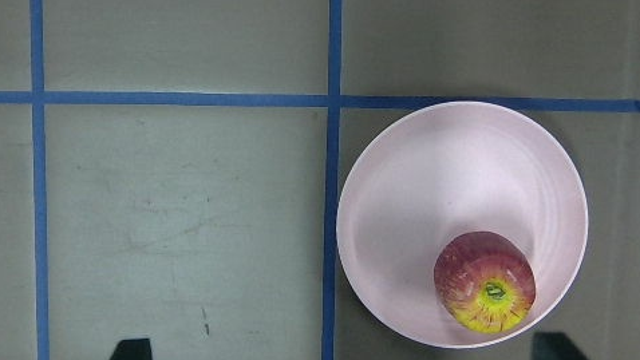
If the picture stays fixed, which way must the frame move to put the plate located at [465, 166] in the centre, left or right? right
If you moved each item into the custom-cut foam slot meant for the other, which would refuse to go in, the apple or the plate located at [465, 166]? the plate
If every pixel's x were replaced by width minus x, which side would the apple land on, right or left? left
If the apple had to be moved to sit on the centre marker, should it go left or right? left
